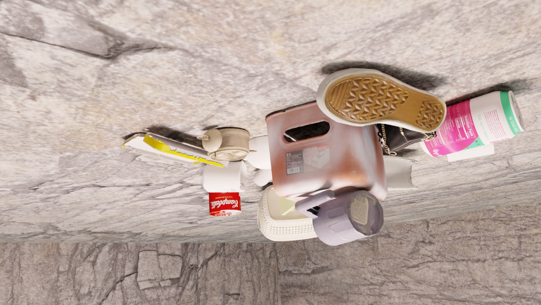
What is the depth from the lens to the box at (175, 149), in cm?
82.2
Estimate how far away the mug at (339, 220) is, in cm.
68.6
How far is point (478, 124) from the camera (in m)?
0.68
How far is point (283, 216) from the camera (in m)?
1.19
